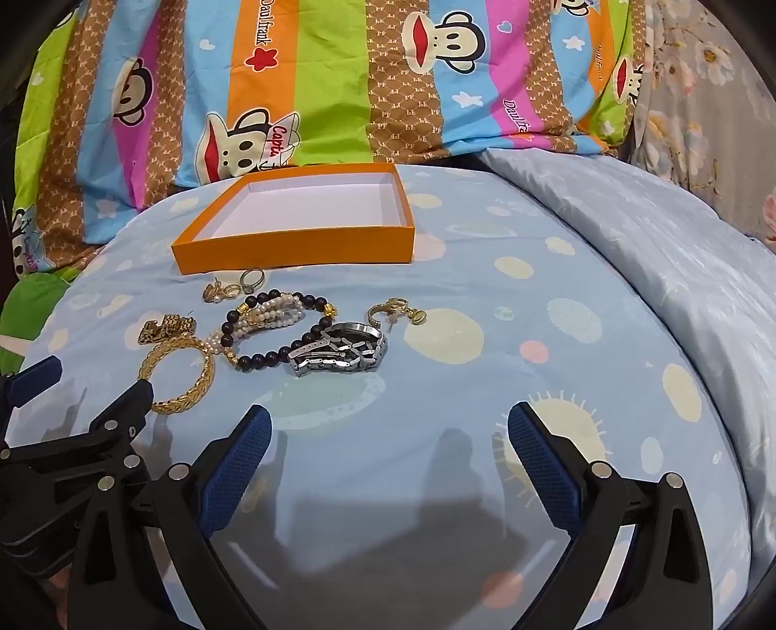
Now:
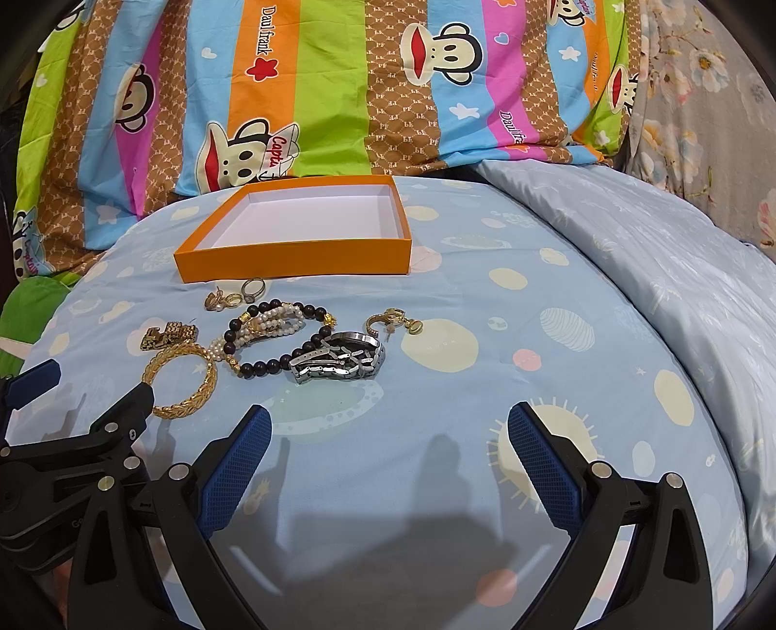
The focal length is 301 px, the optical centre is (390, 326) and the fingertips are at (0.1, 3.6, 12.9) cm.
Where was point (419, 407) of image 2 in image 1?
[423, 401]
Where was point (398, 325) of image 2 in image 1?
[401, 316]
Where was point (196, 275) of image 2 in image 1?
[194, 266]
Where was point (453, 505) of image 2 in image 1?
[461, 502]
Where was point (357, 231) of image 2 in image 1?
[358, 219]
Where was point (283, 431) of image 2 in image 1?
[282, 425]
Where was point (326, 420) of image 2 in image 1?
[326, 414]
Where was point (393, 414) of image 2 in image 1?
[396, 407]
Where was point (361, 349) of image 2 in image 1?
[362, 341]
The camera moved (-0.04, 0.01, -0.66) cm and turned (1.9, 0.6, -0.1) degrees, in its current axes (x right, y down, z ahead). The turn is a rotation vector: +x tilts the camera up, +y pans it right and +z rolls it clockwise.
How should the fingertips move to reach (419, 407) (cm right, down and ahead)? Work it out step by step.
Match in image 1: (423, 401)
Lens distortion: small
Corrected for the turn = (423, 401) rotated by (-1.9, -0.6, 0.1) degrees = (420, 412)
Parallax in y = 412 − 407 = 5 px, too small to triangulate
Depth ≈ 15.3 cm
Right of the camera ≈ 1.5 cm
Down from the camera ≈ 4.3 cm
From the fingertips = (right, down, depth) − fingertips = (1.5, 4.3, 15.3) − (0.1, 3.6, 12.9) = (1.4, 0.7, 2.4) cm
Would the fingertips close on that exact spot? no
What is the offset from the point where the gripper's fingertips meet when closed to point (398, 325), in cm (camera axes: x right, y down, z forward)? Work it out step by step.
Match in image 1: (401, 316)
Lens distortion: small
Corrected for the turn = (401, 316) rotated by (-1.9, -0.6, 0.1) degrees = (398, 326)
Parallax in y = 326 − 325 = 1 px, too small to triangulate
Depth ≈ 19.7 cm
Right of the camera = (x − centre x) × depth / focal length = (398 − 390) × 19.7 / 301 = 0.5 cm
Down from the camera = (y − centre y) × depth / focal length = (325 − 326) × 19.7 / 301 = -0.1 cm
From the fingertips = (right, down, depth) − fingertips = (0.5, -0.1, 19.7) − (0.1, 3.6, 12.9) = (0.4, -3.7, 6.8) cm
Would the fingertips close on that exact spot? no
